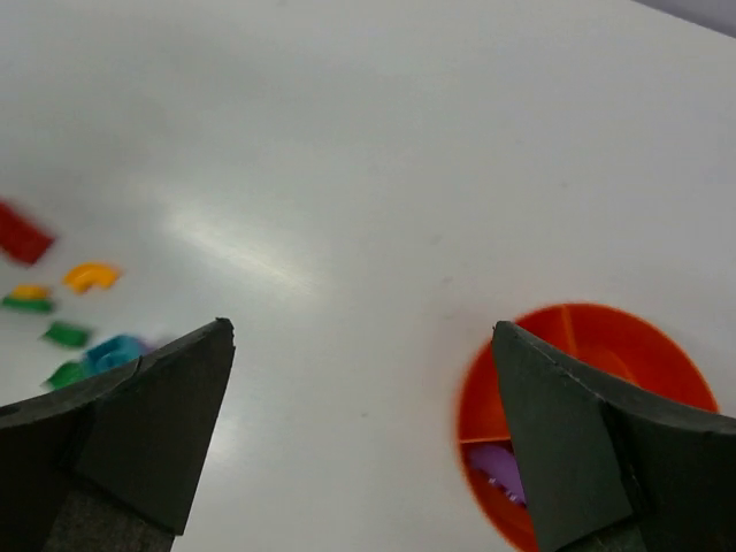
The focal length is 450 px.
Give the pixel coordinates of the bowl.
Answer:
(575,345)

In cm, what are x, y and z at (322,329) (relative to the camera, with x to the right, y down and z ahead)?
(-4.4, 4.4, 36.1)

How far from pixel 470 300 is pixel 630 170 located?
0.18 meters

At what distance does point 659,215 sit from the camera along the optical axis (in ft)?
1.22

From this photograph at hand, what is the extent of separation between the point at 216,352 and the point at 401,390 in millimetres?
234

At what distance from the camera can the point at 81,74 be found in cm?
41.8

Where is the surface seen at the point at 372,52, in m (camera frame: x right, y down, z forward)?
(-0.005, -0.203, 0.413)

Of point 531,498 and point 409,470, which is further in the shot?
point 409,470

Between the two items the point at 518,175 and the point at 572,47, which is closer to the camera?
the point at 518,175

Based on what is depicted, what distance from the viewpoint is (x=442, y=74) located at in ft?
1.33

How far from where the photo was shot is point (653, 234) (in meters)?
0.37

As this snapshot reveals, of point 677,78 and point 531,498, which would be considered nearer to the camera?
point 531,498

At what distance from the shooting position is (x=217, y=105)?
15.99 inches

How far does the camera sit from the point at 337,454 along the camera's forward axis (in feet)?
1.11

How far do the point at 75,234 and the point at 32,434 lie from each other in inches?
15.22

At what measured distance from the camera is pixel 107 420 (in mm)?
81

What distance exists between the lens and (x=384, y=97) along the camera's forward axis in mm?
403

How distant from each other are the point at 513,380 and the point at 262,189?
1.024ft
